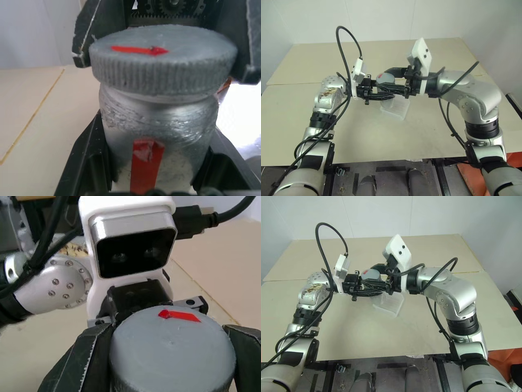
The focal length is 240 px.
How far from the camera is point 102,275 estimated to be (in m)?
0.14

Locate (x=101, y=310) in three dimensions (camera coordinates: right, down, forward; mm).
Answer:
(-19, 11, 162)

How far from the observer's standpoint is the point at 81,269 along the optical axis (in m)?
0.22

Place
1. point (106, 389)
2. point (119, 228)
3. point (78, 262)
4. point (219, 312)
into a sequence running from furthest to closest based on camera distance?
point (219, 312) > point (78, 262) > point (119, 228) > point (106, 389)

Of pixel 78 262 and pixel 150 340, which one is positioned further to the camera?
pixel 78 262

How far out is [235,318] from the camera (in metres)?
0.41

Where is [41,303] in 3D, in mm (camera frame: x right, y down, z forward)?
(-78, 9, 222)

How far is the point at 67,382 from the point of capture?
0.06 meters

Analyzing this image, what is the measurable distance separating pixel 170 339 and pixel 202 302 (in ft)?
0.24

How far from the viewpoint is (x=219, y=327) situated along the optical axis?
9.6 cm

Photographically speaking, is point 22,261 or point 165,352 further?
point 22,261

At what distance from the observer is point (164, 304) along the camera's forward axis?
0.14m

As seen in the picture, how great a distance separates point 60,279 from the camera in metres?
0.21

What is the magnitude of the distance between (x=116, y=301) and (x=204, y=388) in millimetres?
85

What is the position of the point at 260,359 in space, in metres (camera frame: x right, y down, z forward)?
(0.039, 0.020, 0.068)

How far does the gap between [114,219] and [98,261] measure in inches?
0.97

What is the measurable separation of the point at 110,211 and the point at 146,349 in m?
0.07

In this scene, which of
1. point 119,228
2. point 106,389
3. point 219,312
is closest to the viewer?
point 106,389

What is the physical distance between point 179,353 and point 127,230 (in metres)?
0.06

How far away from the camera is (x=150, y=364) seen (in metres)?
0.08

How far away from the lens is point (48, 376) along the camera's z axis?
0.07m

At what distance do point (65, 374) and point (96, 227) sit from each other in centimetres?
7.5

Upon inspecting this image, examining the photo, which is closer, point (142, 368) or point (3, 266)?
point (142, 368)
